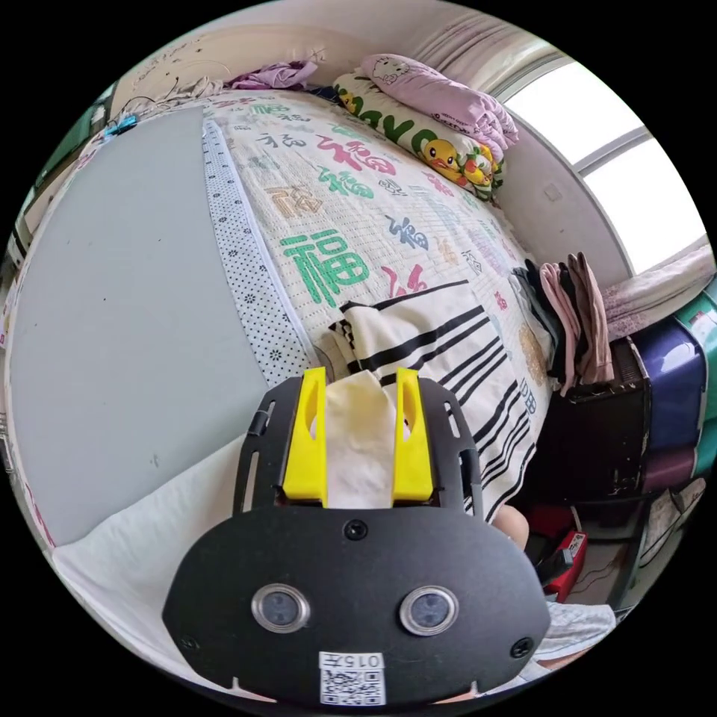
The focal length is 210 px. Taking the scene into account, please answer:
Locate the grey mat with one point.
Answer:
(113,299)

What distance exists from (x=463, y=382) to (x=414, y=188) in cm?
51.9

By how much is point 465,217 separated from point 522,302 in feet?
1.057

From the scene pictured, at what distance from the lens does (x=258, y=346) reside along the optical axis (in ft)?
0.589

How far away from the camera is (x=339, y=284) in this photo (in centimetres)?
24.0

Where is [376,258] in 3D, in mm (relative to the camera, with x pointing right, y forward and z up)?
(22, 279, 153)

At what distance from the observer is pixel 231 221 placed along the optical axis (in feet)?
0.642

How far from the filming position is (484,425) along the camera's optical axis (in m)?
0.253

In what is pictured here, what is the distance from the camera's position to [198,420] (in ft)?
0.456

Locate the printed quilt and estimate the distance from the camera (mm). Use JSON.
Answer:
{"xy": [337, 193], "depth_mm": 291}

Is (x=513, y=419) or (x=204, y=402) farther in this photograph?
(x=513, y=419)

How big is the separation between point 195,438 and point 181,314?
0.378 feet

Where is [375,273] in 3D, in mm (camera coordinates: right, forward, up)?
(18, 270, 125)

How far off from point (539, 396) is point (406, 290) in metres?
0.463

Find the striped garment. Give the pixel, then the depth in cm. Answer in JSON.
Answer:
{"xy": [449, 352], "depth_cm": 26.3}

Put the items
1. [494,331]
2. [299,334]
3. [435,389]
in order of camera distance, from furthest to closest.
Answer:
[494,331] → [299,334] → [435,389]

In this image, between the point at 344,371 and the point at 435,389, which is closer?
the point at 435,389

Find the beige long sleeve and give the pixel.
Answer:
(358, 440)

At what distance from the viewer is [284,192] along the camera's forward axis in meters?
0.246

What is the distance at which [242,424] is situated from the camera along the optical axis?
0.156 metres

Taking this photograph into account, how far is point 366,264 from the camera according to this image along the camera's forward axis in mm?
267
